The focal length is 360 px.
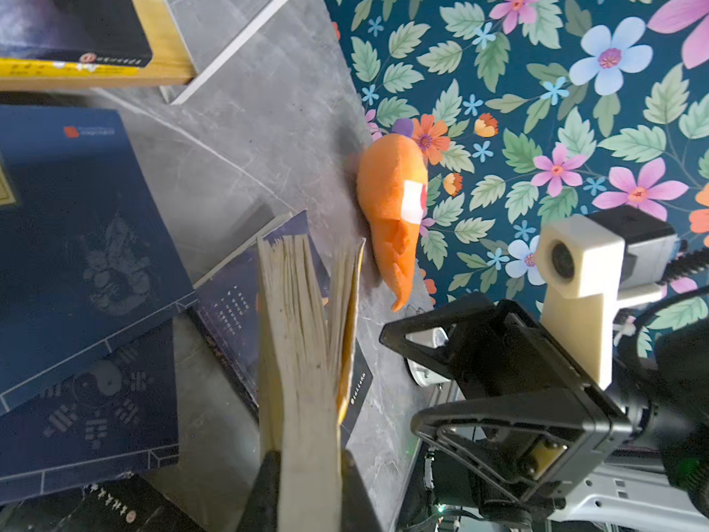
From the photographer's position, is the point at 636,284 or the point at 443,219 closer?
the point at 636,284

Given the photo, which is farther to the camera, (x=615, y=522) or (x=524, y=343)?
(x=615, y=522)

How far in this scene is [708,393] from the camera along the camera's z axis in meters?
0.219

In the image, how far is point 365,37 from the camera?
653 millimetres

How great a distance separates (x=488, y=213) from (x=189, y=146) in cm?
54.9

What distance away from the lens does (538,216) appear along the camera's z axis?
65.5 centimetres

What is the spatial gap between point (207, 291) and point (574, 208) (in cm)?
60.9

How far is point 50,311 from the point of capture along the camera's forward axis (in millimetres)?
161

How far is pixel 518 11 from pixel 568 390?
0.572 meters

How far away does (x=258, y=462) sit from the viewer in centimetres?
27.8

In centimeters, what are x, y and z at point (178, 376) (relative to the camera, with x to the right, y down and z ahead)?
(-12.5, 7.3, 23.5)

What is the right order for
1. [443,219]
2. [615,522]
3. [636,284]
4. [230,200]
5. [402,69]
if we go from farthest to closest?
[443,219] → [402,69] → [615,522] → [230,200] → [636,284]

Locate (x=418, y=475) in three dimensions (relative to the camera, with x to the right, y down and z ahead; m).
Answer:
(0.081, 0.262, 0.486)

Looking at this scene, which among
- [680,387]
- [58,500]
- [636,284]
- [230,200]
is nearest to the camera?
[58,500]

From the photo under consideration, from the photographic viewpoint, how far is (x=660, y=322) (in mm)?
638

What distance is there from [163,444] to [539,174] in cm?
64.9

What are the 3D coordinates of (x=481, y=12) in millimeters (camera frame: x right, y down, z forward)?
(192, -368, 582)

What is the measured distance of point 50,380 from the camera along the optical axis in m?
0.153

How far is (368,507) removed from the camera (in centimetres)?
7.2

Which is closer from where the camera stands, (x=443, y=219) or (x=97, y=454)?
(x=97, y=454)

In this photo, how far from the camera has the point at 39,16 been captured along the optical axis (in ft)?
0.502

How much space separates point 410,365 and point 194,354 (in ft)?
1.175

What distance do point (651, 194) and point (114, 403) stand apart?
0.719 meters
